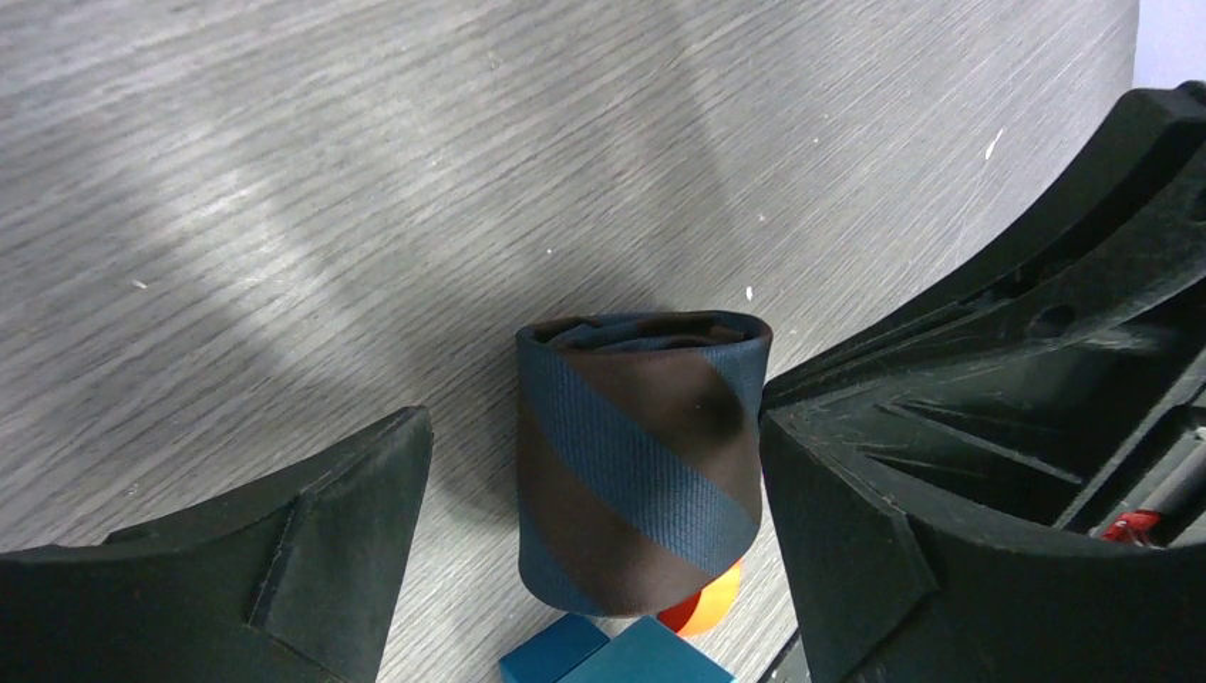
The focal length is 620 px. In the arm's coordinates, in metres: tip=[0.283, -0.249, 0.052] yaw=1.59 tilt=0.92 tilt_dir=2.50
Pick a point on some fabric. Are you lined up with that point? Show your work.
Fabric: pixel (639, 383)
Where the gripper would land if it went straight down: (589, 418)
Offset right in the picture ≈ 0.002 m
Offset up in the picture ≈ 0.011 m
Picture right, in the arm's axes = (cos(yaw), sin(yaw)) = (cos(1.59), sin(1.59)) = (-0.019, 1.000)
Picture up, in the arm's axes = (-sin(yaw), cos(yaw)) = (-1.000, -0.019)
Move = offset right · picture right + offset up · picture up = 0.002 · (-0.019, 1.000) + 0.011 · (-1.000, -0.019) = (-0.011, 0.002) m
New position = tip + move = (0.283, -0.249) + (-0.011, 0.002) = (0.272, -0.247) m
Length of the move = √((-0.011)² + 0.002²) = 0.011 m
Lined up (within 0.02 m)? 0.011 < 0.02, so yes
